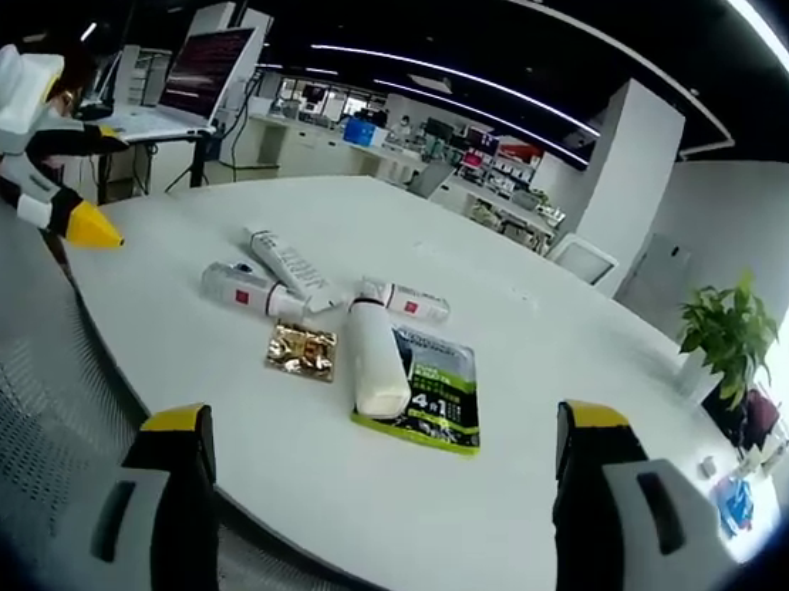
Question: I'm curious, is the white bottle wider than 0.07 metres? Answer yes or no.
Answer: No

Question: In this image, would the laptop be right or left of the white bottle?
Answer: Left

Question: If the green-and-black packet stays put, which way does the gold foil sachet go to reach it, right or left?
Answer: Right

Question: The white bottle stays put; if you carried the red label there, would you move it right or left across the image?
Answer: Right

